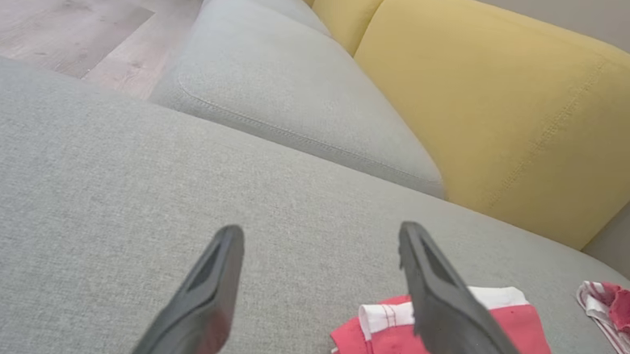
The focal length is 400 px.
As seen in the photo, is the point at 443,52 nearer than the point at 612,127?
No

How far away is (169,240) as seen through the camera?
0.258 meters

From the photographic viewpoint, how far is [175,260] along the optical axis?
24.6 centimetres

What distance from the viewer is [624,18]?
926 mm

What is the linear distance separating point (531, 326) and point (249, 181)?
0.252 meters

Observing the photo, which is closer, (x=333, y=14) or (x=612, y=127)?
(x=612, y=127)

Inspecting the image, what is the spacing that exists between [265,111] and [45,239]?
0.449 metres

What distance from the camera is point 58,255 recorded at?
0.711ft

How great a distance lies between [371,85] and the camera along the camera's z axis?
112.4cm

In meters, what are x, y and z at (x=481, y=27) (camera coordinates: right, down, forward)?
(0.384, -0.344, 0.922)

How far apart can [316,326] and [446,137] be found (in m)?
0.727

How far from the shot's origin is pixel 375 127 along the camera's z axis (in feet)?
2.559

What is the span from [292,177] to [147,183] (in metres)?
0.147

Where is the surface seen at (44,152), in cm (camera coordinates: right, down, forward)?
(-19.6, -1.8, 28.5)

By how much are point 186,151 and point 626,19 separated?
1.074 metres

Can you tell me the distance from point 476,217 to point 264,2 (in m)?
1.386

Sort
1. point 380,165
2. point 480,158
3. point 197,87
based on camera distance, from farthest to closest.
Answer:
point 480,158 > point 380,165 > point 197,87

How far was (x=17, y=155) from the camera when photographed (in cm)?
27.1

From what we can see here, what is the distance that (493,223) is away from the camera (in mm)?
551

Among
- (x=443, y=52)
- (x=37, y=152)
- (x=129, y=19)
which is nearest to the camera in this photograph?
(x=37, y=152)

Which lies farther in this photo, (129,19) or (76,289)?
(129,19)

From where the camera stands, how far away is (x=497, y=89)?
2.596ft

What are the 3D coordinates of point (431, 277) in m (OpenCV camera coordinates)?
(0.024, 0.021, 0.081)
